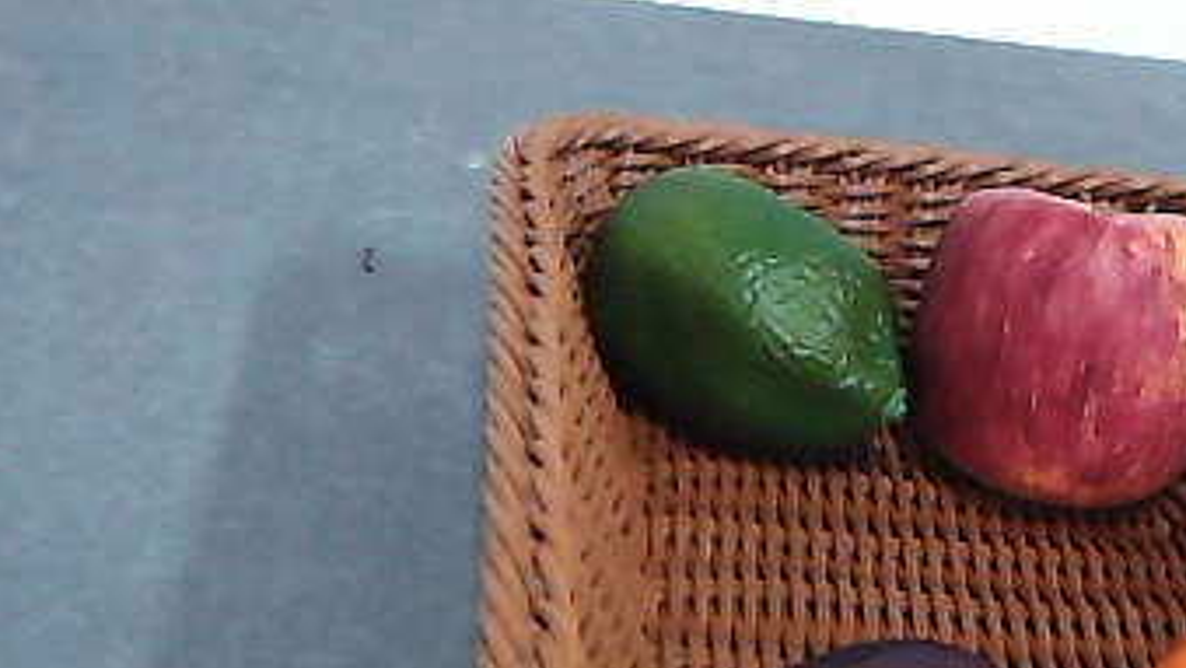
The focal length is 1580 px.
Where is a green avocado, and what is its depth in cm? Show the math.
Position in the image: (743, 316)
Endpoints: (746, 180), (746, 449)
Apparent size = 449 − 180 = 269 px
Physical size ≈ 6.3 cm
Distance = focal length × physical size ÷ apparent size = 1580 × 6.3 ÷ 269 = 37.0 cm
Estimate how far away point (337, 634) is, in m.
0.32
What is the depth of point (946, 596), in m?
0.34
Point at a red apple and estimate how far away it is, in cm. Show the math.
Position in the image: (1075, 323)
Endpoints: (1049, 502), (1095, 211)
Apparent size = √((1095 − 1049)² + (502 − 211)²) = 295 px
Physical size ≈ 6.4 cm
Distance = focal length × physical size ÷ apparent size = 1580 × 6.4 ÷ 295 = 34.3 cm
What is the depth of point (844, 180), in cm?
41.2
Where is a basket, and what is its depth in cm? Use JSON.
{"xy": [655, 568], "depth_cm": 33.7}
